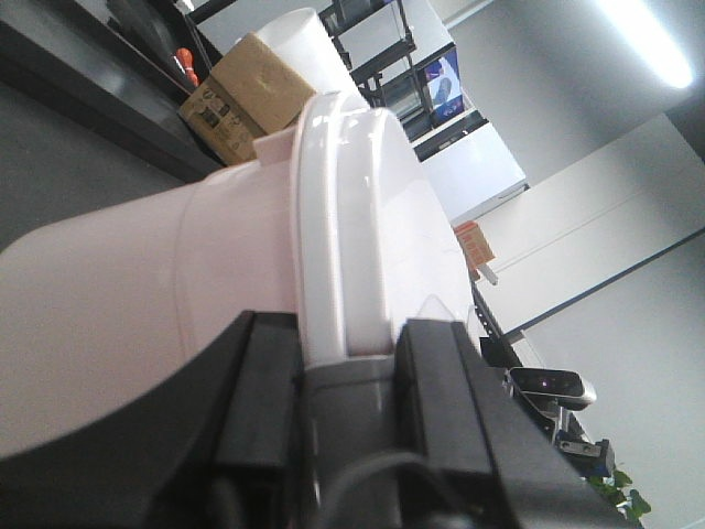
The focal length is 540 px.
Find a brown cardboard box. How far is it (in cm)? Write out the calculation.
Position in the image: (253, 96)
Opposite edges: (206, 142), (284, 64)
Apparent size = √((284 − 206)² + (142 − 64)²) = 110 px
Real size ≈ 25.2 cm
Depth = focal length × real size ÷ apparent size = 540 × 25.2 ÷ 110 = 123.7 cm
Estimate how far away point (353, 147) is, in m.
0.137
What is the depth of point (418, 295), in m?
0.153
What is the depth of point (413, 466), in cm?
7.8
